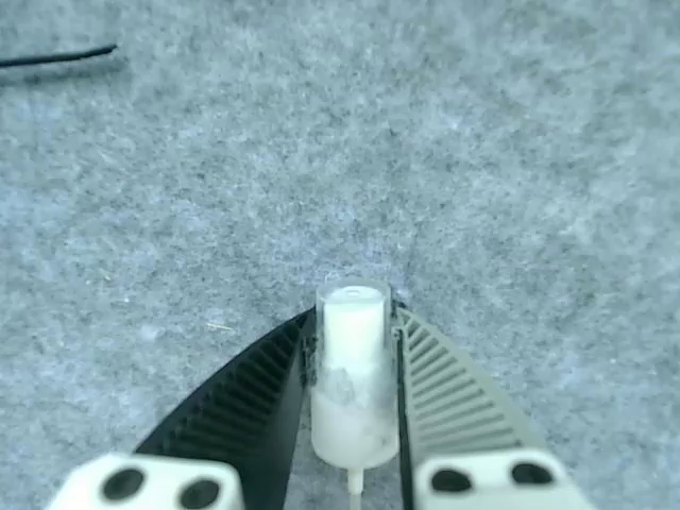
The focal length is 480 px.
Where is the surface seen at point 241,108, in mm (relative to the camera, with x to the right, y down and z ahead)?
(-31, -47, 153)

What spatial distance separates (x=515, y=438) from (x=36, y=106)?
0.535 feet

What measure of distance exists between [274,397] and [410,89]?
4.08 inches

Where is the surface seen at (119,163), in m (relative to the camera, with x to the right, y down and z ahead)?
(-0.072, -0.030, 0.157)

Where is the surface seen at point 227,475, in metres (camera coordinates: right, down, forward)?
(-0.017, 0.034, 0.075)

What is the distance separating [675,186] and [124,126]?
182 millimetres

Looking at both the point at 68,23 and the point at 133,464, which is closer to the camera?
the point at 133,464

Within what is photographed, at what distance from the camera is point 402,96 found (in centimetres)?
15.3

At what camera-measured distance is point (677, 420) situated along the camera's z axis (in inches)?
7.30

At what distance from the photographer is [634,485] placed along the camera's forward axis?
194 mm

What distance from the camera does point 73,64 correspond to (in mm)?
148

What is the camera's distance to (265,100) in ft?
0.501

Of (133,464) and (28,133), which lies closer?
(133,464)

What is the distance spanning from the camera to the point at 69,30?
14.5 cm

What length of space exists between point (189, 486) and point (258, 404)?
2.6 centimetres

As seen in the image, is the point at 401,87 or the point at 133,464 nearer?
the point at 133,464

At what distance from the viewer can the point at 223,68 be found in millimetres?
149

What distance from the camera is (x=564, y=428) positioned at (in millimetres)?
185

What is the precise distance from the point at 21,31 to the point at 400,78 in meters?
0.116

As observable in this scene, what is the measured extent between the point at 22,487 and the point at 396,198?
0.184 metres

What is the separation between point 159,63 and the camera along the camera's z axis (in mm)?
148
